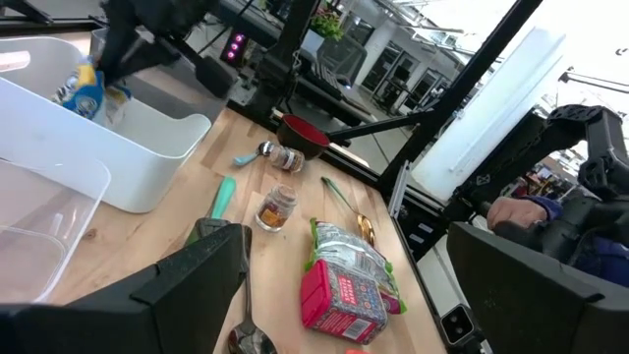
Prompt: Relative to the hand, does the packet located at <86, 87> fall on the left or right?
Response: Left

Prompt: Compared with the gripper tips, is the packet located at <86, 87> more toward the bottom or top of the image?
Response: Top

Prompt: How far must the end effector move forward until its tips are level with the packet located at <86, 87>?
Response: 8.5 in

